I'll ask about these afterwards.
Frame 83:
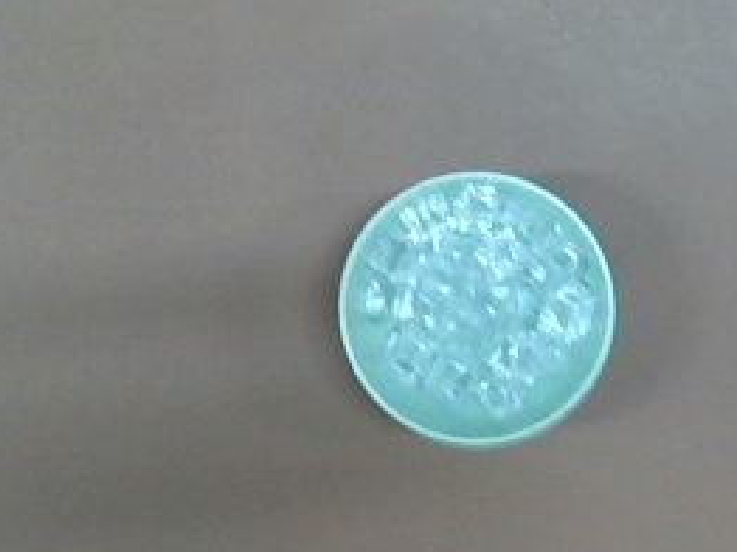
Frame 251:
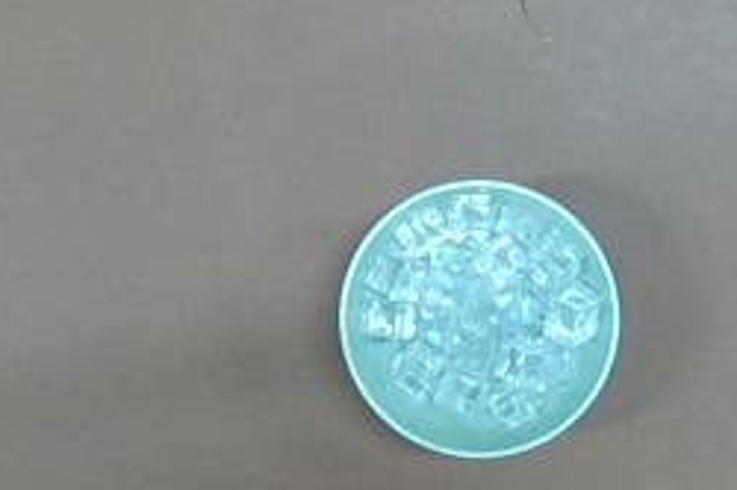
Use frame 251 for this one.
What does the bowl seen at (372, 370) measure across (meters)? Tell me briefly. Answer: About 0.135 m, judging by the image.
